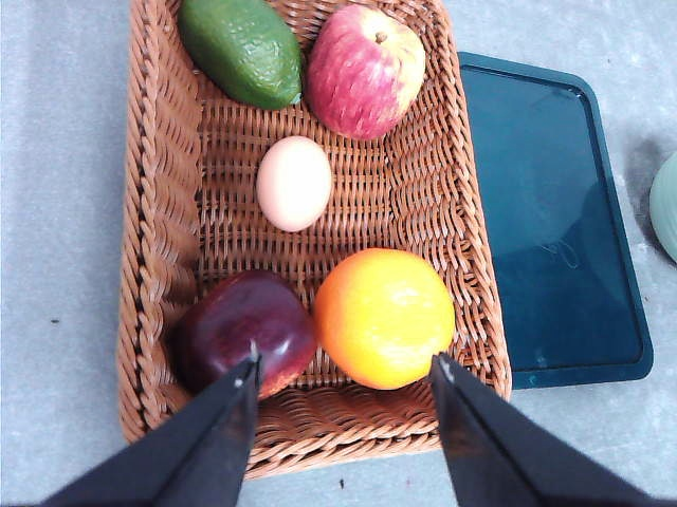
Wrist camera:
Query: please estimate depth for the point at (433,132)
a: 4.4 inches
b: 12.5 inches
c: 7.4 inches
Result: b
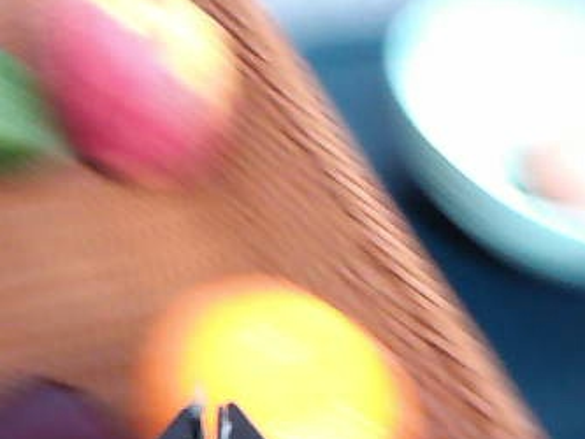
Query: please estimate depth for the point at (568,415)
a: 12.5 inches
b: 7.2 inches
c: 21.9 inches
d: 4.1 inches
Result: a
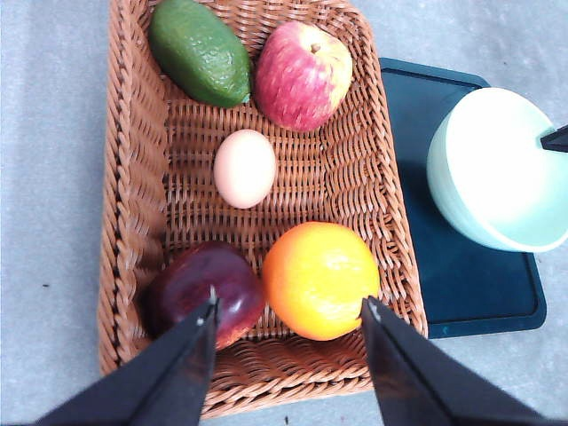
Query: please estimate depth for the point at (78,63)
a: 23.5 inches
b: 12.0 inches
c: 45.8 inches
d: 89.4 inches
Result: b
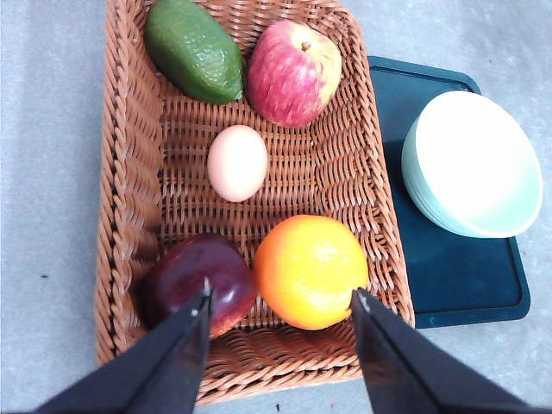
Query: please estimate depth for the point at (112,207)
a: 2.2 inches
b: 5.5 inches
c: 3.4 inches
d: 8.7 inches
Result: d
